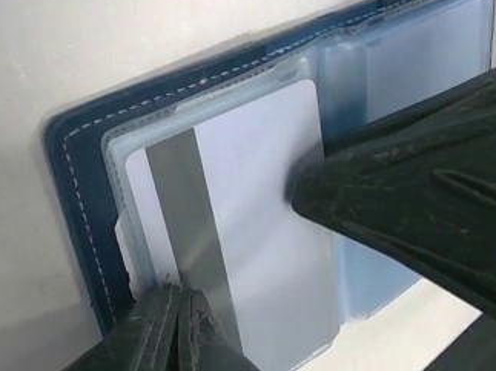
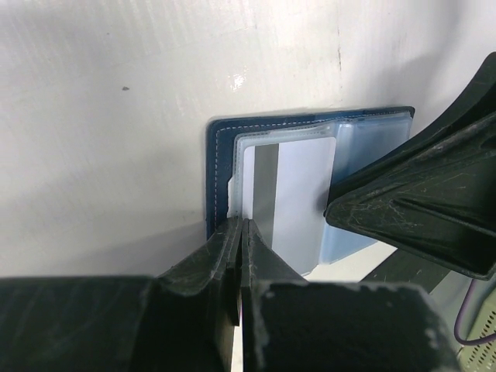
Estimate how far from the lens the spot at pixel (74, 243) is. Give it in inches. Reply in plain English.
The depth is 4.4 inches.
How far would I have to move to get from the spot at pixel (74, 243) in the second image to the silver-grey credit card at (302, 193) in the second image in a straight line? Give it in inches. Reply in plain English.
It's about 4.3 inches.
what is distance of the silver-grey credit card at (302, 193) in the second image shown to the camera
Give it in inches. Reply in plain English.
It's roughly 6.5 inches from the lens.
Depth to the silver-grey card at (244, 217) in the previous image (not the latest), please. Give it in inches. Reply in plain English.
Looks like 6.2 inches.
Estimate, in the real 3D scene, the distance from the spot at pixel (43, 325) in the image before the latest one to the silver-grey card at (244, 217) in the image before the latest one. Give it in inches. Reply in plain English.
The distance is about 2.3 inches.
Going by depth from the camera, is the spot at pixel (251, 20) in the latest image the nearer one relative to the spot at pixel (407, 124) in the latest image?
Yes.
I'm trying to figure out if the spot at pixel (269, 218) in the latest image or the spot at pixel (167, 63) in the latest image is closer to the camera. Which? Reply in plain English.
Should be the spot at pixel (167, 63) in the latest image.
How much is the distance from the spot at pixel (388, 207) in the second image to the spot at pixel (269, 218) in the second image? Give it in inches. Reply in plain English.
Close to 2.4 inches.
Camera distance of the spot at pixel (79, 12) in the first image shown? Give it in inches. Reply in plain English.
I'd say 4.6 inches.
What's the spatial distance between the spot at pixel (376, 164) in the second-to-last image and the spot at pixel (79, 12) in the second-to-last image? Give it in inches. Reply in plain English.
Approximately 3.0 inches.
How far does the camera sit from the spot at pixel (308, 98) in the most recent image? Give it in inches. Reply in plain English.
6.0 inches or so.
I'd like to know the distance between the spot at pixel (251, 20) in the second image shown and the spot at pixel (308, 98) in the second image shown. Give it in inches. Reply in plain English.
It's about 1.9 inches.
